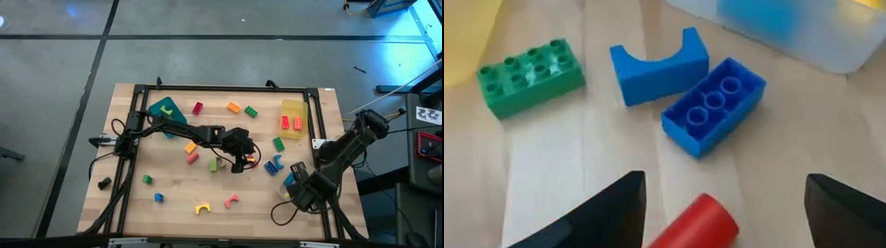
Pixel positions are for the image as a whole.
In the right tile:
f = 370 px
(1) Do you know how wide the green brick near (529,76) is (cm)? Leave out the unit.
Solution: 3.6
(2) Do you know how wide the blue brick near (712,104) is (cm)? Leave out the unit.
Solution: 3.6
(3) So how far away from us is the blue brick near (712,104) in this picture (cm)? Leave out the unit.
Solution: 23.7
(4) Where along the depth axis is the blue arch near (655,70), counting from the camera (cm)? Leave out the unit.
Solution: 23.5
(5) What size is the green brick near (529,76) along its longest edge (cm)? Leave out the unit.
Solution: 6.4
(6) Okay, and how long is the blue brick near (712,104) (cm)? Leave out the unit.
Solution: 6.7
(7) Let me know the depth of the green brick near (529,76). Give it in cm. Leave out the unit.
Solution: 24.8
